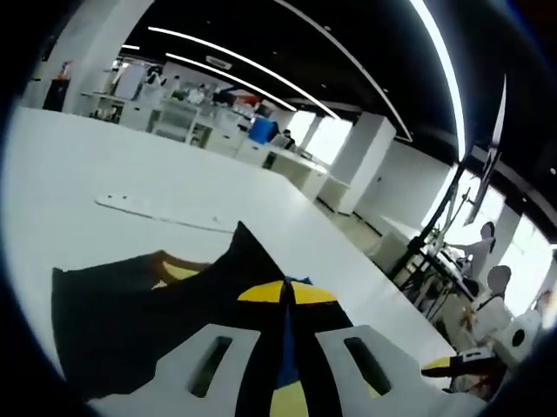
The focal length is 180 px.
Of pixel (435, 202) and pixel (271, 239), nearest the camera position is pixel (271, 239).
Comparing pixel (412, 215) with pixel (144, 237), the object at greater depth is pixel (412, 215).
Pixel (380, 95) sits 9.3 feet from the camera.
